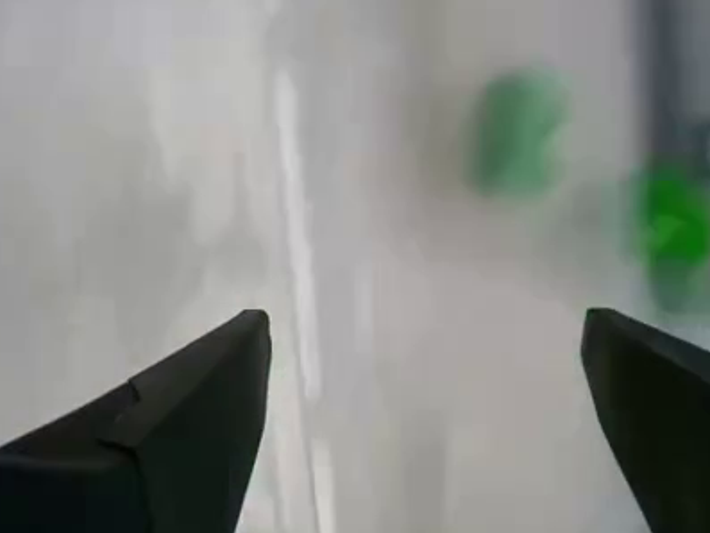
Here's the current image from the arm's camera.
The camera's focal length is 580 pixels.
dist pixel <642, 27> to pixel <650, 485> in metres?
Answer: That's roughly 0.362 meters.
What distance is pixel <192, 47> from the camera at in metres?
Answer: It's about 0.281 meters away.
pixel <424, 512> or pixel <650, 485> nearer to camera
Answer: Pixel <650, 485> is closer.
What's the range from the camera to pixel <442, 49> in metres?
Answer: Depth: 0.322 meters.
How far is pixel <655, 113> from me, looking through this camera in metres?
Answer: It's about 0.371 meters away.
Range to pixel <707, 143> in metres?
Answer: About 0.354 meters from the camera.
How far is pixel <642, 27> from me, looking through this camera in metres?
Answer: 0.362 meters or so.
